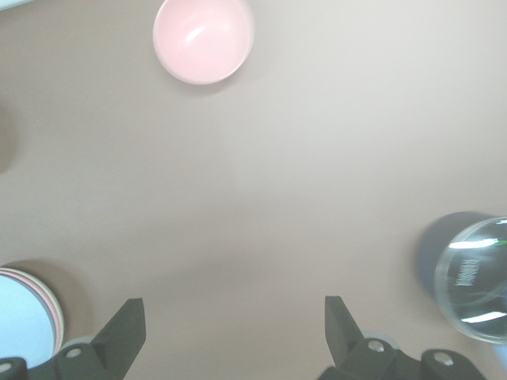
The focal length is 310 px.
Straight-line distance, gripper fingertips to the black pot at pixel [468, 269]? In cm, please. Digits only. 37.1
